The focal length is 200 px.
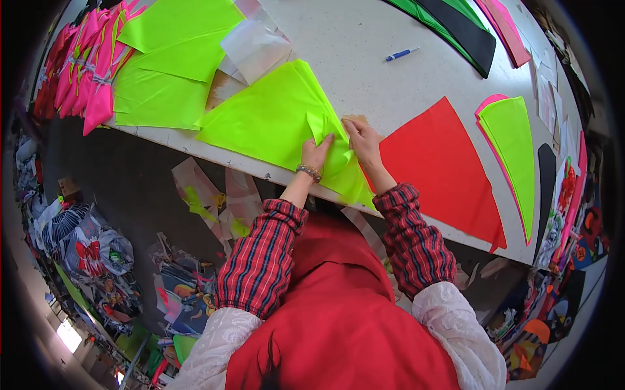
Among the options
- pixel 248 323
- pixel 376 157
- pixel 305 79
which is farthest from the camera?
pixel 305 79

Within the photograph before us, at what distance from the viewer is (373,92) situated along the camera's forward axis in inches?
17.72

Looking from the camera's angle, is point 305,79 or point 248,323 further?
point 305,79

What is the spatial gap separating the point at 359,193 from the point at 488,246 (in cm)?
70.9

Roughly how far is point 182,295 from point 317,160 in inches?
72.34

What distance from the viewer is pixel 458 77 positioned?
0.42m

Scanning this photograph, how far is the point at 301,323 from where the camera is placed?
0.20 meters

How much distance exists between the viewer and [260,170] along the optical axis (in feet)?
1.66

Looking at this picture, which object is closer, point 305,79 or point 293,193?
point 293,193

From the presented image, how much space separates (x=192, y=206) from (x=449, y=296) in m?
1.53

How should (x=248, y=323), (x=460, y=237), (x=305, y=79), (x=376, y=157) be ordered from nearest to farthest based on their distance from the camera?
1. (x=248, y=323)
2. (x=376, y=157)
3. (x=305, y=79)
4. (x=460, y=237)

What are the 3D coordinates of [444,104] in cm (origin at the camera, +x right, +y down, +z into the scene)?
(39.6, -25.3, 45.1)

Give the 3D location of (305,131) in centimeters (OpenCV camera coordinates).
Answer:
(-0.9, -14.3, 47.5)

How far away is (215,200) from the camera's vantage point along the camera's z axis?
51.48 inches

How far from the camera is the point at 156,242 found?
1.43 meters

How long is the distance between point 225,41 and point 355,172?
1.494 ft

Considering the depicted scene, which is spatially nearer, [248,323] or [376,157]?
[248,323]

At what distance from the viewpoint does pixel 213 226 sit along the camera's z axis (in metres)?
1.35

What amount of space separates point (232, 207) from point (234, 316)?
3.956ft

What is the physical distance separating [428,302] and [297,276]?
273 mm

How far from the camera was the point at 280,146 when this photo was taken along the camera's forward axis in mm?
487

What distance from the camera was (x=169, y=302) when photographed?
146.0 cm

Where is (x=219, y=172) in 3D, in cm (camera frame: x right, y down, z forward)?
(-60.6, -12.2, 126.1)
